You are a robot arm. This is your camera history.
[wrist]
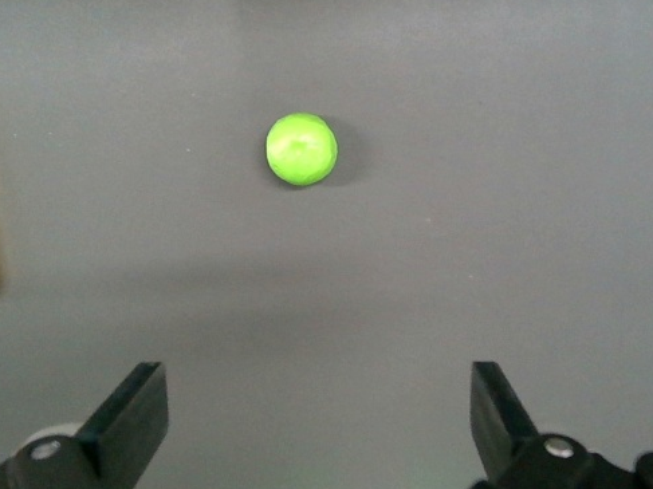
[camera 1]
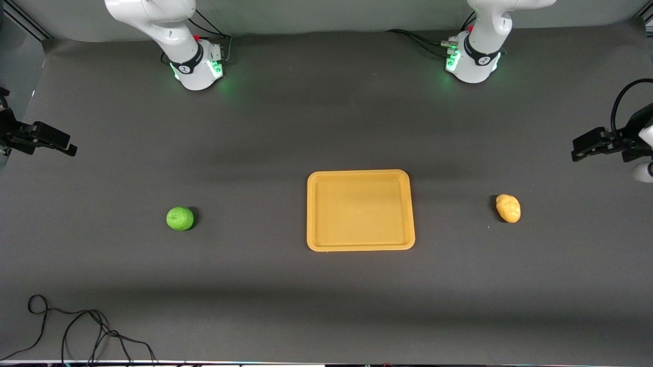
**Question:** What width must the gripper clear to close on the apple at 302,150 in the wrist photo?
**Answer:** The width of the apple at 302,150 in the wrist photo is 7.5 centimetres.

